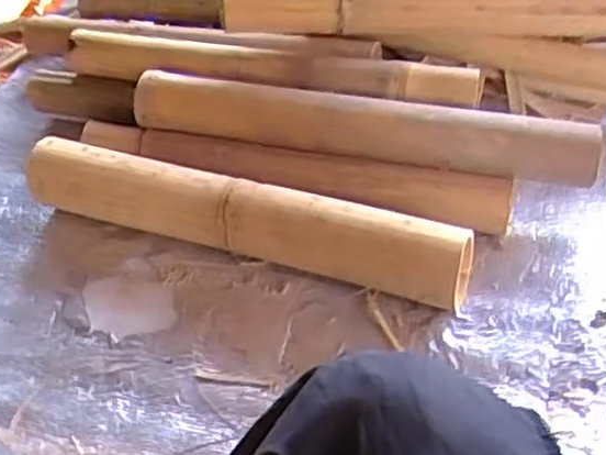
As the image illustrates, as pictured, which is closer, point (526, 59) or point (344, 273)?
point (344, 273)

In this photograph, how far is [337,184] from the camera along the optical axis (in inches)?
33.23

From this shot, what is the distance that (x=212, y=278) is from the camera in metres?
0.83

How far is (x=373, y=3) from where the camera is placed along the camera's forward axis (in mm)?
881

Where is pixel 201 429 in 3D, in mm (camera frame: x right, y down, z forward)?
(-97, 193, 727)

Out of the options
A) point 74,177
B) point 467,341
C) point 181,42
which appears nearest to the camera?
point 467,341

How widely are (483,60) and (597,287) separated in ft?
1.07

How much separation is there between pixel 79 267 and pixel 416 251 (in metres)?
0.38

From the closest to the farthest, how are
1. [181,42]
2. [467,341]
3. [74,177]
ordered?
[467,341] < [74,177] < [181,42]

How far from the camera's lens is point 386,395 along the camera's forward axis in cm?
50.7

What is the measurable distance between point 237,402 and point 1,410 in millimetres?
237

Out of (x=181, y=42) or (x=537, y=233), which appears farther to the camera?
(x=181, y=42)

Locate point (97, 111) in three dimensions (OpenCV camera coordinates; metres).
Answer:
(-0.282, -0.159, 1.035)

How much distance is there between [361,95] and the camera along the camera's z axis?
34.06 inches

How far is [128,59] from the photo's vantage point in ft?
3.08

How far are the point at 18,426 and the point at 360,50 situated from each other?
24.23 inches

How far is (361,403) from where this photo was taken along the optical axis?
0.50 metres

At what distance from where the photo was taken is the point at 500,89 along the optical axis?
100.8 cm

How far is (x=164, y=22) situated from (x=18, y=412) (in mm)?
596

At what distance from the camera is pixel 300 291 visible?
816 mm

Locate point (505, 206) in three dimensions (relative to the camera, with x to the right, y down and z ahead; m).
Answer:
(0.216, -0.023, 0.824)

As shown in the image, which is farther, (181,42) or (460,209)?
(181,42)

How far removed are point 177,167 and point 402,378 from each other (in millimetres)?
426
